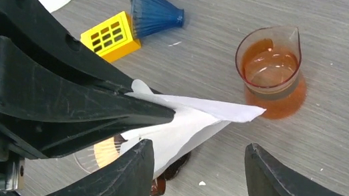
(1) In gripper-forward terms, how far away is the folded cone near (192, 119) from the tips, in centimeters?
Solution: 3.4
